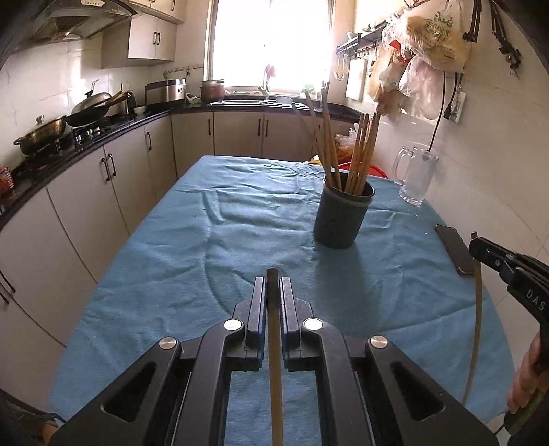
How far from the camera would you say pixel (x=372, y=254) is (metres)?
Around 0.33 metres.
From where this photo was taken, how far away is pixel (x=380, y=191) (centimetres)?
It's roughly 52 centimetres from the lens.
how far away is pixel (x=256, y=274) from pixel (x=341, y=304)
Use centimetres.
My estimate is 12 centimetres.
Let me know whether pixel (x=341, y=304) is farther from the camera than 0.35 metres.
no
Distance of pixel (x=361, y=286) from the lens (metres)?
Estimated at 0.27 metres.
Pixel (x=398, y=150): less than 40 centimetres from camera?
no
